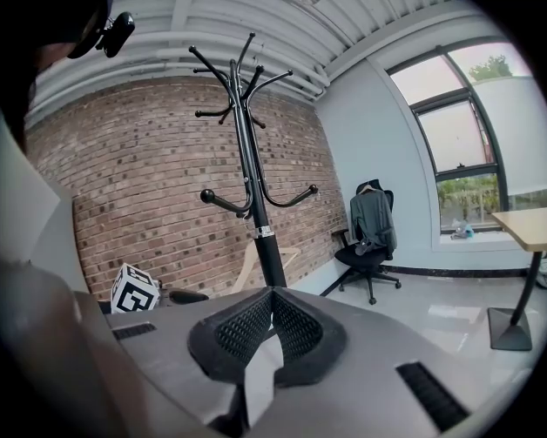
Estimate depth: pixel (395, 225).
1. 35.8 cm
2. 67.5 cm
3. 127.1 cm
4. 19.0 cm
3
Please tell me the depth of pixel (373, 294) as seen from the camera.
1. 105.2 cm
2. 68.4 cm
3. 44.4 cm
1
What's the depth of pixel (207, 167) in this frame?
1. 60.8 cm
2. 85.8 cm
2
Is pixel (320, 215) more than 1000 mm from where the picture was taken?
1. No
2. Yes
2
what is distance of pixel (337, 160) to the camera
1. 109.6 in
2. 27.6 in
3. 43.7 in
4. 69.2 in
4
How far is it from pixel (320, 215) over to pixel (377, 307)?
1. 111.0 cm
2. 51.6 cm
1
